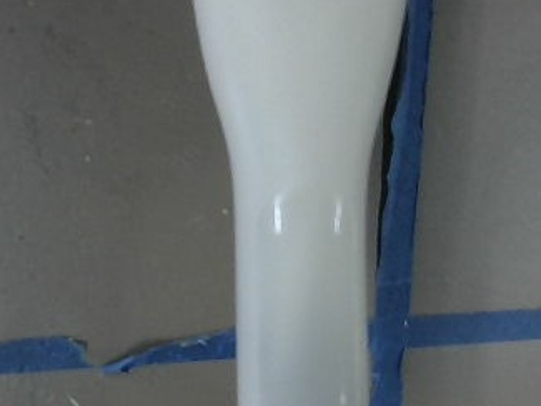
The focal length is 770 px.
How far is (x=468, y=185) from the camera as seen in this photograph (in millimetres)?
205

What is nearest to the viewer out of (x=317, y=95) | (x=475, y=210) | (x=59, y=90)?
(x=317, y=95)

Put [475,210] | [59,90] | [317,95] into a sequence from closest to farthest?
[317,95], [59,90], [475,210]

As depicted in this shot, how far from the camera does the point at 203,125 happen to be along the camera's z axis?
7.42 inches

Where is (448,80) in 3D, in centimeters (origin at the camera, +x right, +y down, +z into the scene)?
(4.5, -3.1, 19.5)

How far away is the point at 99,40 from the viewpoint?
0.584ft

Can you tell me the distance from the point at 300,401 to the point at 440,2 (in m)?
0.10

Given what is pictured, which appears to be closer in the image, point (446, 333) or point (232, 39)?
point (232, 39)

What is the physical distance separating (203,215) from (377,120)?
0.213ft

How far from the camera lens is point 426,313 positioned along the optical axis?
216 millimetres

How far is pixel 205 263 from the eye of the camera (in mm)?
200

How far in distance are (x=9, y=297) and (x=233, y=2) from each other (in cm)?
10.3

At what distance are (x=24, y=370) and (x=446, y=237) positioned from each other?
118mm

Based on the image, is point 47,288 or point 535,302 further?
point 535,302

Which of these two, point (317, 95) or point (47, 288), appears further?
point (47, 288)

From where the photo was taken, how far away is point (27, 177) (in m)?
0.18

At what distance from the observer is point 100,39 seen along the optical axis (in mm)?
178

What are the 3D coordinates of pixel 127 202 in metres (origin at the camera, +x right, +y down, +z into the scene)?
(-0.036, 0.000, 0.191)

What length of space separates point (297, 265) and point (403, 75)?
0.07 metres

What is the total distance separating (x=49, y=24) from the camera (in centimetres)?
17.5

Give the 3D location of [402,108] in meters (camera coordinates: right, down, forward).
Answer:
(0.033, -0.024, 0.195)

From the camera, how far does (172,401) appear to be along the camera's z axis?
0.21 metres

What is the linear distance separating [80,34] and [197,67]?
28 mm
